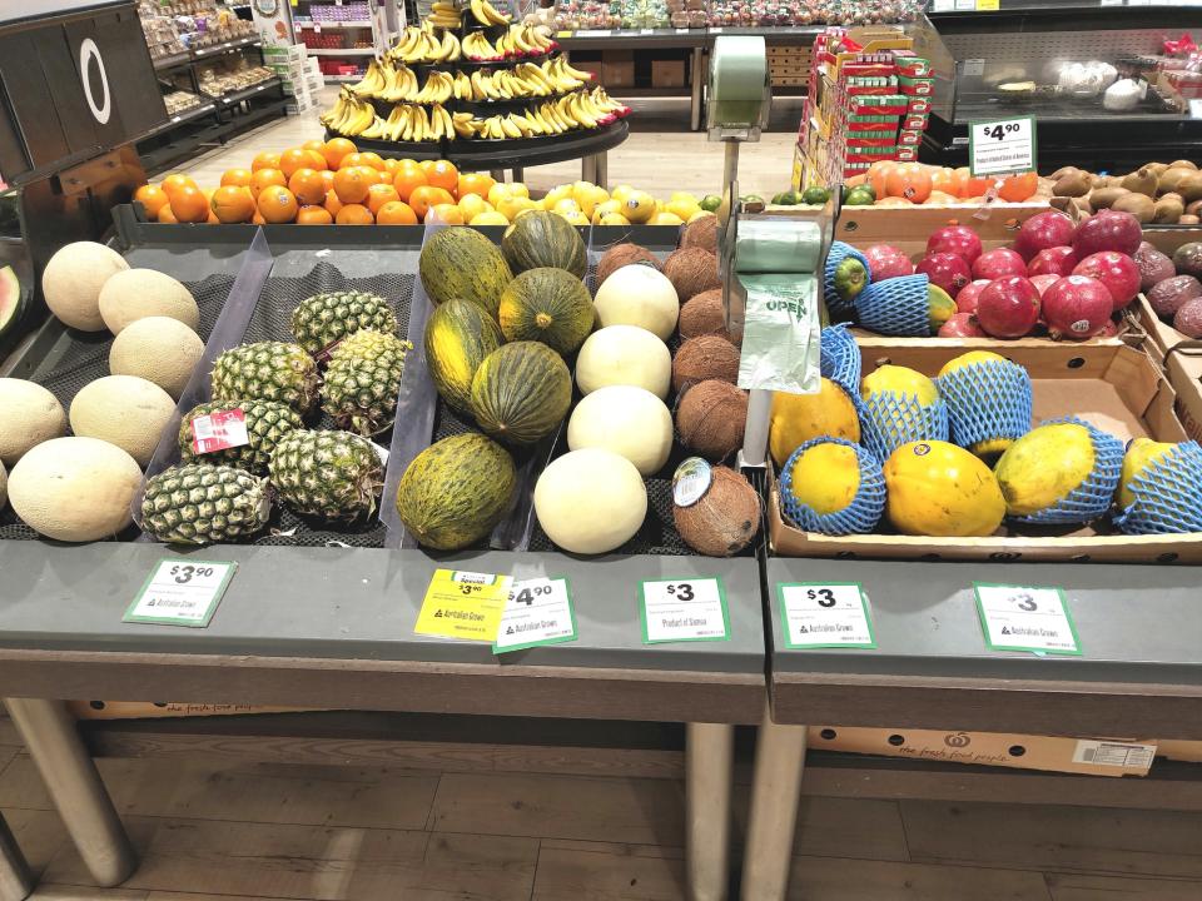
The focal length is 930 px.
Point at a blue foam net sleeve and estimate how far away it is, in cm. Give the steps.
Location: (1089, 487)
Endpoints: (1059, 524), (1113, 436)
Span in the image = √((1113 - 1059)² + (524 - 436)²) = 103 px
Physical span ≈ 11.9 cm
Distance from the camera = focal length × physical span / span in the image = 930 × 11.9 / 103 = 107.4 cm
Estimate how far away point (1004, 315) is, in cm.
133.1
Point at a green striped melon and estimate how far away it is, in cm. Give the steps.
Location: (456, 491)
Endpoints: (411, 532), (503, 448)
Span in the image = √((503 - 411)² + (532 - 448)²) = 125 px
Physical span ≈ 14.4 cm
Distance from the camera = focal length × physical span / span in the image = 930 × 14.4 / 125 = 107.1 cm
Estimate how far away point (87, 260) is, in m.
1.53
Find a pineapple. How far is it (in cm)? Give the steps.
Location: (204, 504)
Endpoints: (142, 507), (269, 501)
Span in the image = √((269 - 142)² + (507 - 501)²) = 127 px
Physical span ≈ 15.4 cm
Distance from the camera = focal length × physical span / span in the image = 930 × 15.4 / 127 = 112.8 cm
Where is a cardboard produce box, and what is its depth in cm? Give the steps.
Location: (1057, 391)
Endpoints: (771, 544), (1173, 406)
Span in the image = √((1173 - 771)² + (544 - 406)²) = 425 px
Physical span ≈ 59.4 cm
Distance from the camera = focal length × physical span / span in the image = 930 × 59.4 / 425 = 130.0 cm
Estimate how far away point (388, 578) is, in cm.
107.1
